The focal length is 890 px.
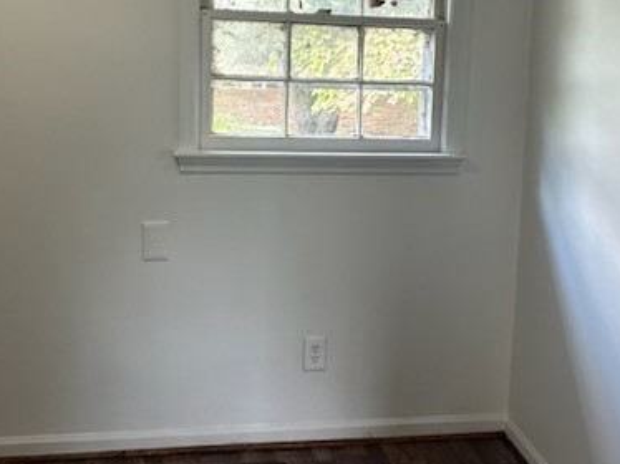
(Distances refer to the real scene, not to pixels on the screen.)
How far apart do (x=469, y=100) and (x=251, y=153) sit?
30.6 inches

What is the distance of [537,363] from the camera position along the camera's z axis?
302 cm

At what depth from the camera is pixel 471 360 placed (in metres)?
3.26

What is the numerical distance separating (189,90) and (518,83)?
1.13m

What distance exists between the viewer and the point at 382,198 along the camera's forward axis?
121 inches

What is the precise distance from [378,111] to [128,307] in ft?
3.50

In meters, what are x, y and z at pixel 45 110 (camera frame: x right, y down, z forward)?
(-0.83, -0.39, 2.85)

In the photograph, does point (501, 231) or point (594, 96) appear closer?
point (594, 96)

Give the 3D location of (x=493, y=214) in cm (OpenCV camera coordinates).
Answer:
(66, -6, 314)

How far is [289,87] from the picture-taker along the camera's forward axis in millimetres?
2990

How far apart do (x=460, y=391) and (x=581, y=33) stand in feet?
4.56

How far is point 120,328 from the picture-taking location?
3052mm

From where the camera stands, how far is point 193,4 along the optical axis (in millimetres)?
2836

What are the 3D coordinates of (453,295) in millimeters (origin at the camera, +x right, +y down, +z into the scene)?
(518, 227, 3186)

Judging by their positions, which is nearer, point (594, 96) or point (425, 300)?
point (594, 96)

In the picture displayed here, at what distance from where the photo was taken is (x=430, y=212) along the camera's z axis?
3106mm

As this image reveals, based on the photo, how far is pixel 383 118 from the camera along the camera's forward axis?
3069mm

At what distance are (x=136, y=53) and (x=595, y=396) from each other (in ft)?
5.78

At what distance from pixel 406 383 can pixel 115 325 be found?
1041 mm

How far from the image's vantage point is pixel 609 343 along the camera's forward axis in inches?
97.9

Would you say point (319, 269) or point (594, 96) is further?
point (319, 269)
